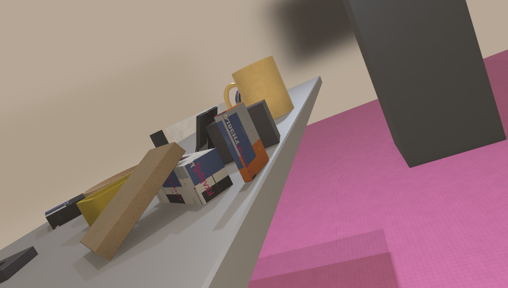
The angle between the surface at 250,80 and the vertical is 0°.
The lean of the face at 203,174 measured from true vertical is 0°.
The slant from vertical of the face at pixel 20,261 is 0°.
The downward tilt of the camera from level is 10°.
